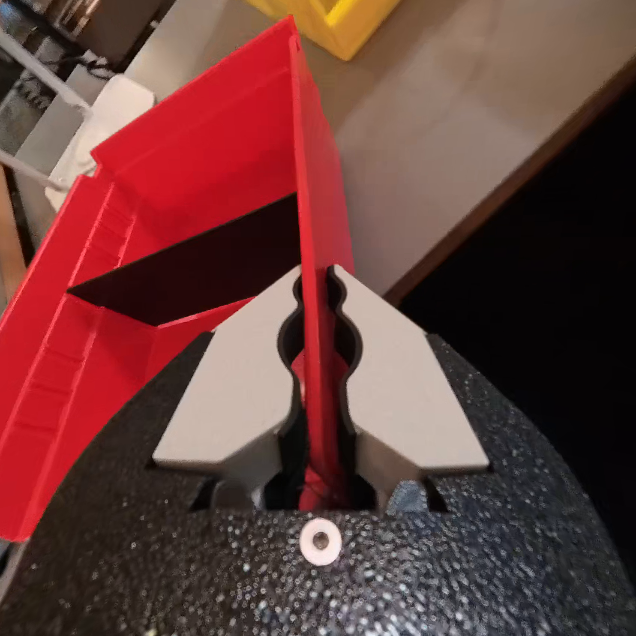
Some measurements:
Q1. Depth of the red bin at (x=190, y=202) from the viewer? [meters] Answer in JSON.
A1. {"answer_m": 0.332}

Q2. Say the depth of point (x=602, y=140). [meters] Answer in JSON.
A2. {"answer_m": 0.286}

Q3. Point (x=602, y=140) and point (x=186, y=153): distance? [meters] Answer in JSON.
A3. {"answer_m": 0.356}

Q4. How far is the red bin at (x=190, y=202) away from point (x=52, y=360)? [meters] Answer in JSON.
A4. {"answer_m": 0.182}

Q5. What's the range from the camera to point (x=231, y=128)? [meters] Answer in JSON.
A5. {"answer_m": 0.278}

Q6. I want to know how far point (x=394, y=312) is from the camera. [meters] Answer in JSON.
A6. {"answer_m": 0.104}

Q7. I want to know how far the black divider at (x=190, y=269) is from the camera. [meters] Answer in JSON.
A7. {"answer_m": 0.224}

